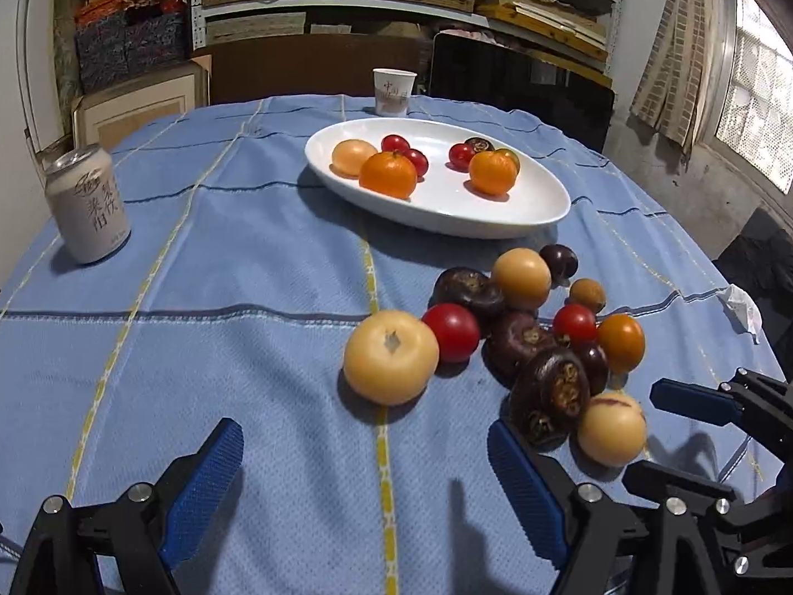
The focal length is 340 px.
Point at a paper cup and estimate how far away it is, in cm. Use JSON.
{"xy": [392, 82], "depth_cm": 44.3}
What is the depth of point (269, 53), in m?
0.941
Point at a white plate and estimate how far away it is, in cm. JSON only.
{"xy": [518, 210], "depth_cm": 28.6}
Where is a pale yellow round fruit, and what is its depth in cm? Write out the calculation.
Location: (392, 353)
Opposite edges: (365, 398), (414, 317)
Size in pixels = √((414 - 365)² + (398 - 317)²) = 95 px
Actual size ≈ 4.2 cm
Depth = focal length × actual size / size in pixels = 340 × 4.2 / 95 = 15.0 cm
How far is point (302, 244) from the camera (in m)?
0.233
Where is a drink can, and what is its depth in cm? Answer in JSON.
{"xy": [84, 198], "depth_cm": 17.7}
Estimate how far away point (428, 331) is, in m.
0.154
